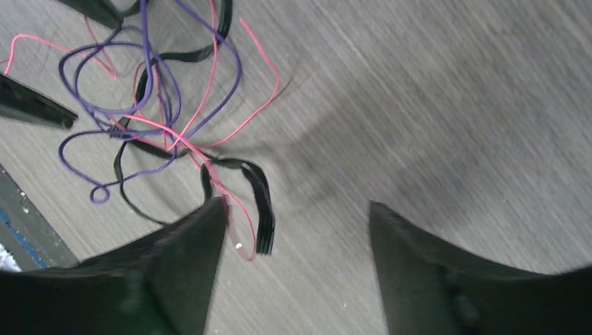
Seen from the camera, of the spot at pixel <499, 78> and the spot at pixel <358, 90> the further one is the spot at pixel <358, 90>.
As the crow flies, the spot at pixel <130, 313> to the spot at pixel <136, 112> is 18.6 centimetres.
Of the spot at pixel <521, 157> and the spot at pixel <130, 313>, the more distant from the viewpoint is the spot at pixel <521, 157>.
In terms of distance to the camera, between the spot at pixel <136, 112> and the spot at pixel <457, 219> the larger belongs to the spot at pixel <136, 112>.
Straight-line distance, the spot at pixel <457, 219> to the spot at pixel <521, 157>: 4.1 centimetres.
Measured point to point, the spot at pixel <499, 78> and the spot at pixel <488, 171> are 4.2 centimetres apart.
